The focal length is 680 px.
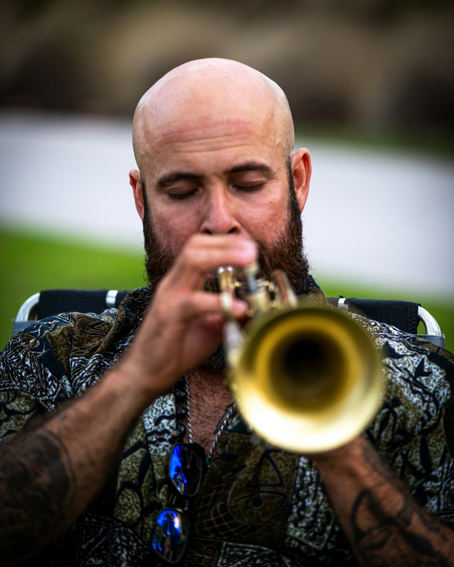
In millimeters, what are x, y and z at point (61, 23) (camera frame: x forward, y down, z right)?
(18172, -6906, -4397)

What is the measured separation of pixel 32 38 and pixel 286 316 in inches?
721

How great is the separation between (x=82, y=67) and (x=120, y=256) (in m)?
7.91

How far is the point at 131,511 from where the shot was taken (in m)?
2.40

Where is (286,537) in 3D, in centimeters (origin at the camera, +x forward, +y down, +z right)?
(230, 85, 20)

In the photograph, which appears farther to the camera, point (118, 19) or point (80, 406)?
point (118, 19)

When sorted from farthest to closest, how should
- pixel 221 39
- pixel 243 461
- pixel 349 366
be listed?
pixel 221 39 > pixel 243 461 > pixel 349 366

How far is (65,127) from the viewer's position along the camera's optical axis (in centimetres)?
1897

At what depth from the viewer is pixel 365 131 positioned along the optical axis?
15.7 metres

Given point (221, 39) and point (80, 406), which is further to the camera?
point (221, 39)

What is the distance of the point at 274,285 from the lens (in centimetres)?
220

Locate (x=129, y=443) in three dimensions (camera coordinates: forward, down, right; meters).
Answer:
(2.47, 0.58, -0.35)

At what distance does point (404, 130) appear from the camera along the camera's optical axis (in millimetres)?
14766

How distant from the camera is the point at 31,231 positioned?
1414 cm

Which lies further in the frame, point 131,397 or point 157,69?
point 157,69

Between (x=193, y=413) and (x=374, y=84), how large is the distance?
44.3 feet

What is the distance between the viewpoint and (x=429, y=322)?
3074 mm

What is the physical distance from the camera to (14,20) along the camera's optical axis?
59.9 feet

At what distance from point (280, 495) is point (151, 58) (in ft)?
54.4

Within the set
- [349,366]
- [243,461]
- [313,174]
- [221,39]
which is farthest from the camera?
[221,39]

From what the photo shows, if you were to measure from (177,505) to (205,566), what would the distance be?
0.72ft

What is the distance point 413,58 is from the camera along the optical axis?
14.2m

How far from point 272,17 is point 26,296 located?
9589mm
